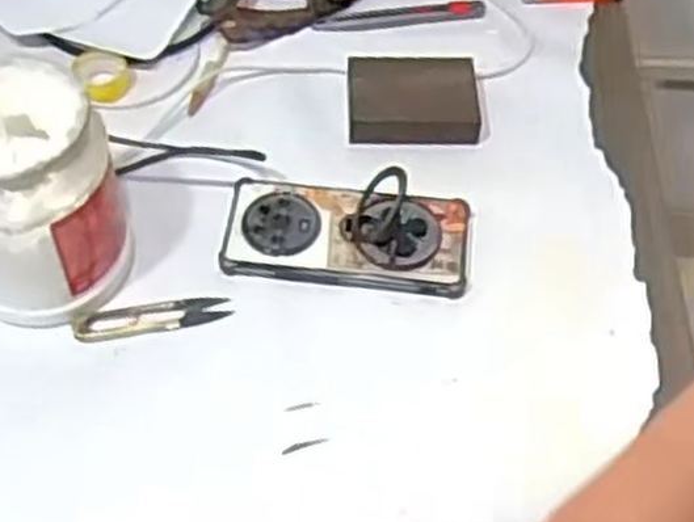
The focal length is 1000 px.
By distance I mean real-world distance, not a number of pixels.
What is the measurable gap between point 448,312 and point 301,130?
216 mm

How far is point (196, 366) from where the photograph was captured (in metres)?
0.660

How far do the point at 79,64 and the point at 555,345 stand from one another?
1.515ft

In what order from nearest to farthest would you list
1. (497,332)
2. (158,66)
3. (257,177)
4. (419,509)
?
(419,509), (497,332), (257,177), (158,66)

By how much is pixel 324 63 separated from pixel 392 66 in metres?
0.067

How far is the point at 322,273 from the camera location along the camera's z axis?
703mm

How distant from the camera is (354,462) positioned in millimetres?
629

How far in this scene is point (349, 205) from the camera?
73.5 centimetres

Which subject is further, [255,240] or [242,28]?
[242,28]

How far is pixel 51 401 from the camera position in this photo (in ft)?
2.091

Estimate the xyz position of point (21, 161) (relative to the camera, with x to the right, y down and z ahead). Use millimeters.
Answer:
(-215, -65, 654)

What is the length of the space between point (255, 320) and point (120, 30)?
0.342 m

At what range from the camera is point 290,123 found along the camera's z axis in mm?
822

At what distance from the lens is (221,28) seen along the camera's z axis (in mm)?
861

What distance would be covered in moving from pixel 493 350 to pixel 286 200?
187mm

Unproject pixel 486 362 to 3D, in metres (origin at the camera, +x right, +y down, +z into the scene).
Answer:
(0.092, 0.068, 0.674)

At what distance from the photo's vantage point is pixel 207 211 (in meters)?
0.759

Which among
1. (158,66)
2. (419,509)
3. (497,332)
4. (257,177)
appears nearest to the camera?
(419,509)

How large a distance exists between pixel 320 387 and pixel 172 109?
291mm

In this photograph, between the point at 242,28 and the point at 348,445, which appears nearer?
the point at 348,445

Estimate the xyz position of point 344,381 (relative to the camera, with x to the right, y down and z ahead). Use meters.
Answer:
(-0.002, 0.078, 0.658)

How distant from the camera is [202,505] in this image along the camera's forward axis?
609mm

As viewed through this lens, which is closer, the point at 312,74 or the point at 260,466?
the point at 260,466
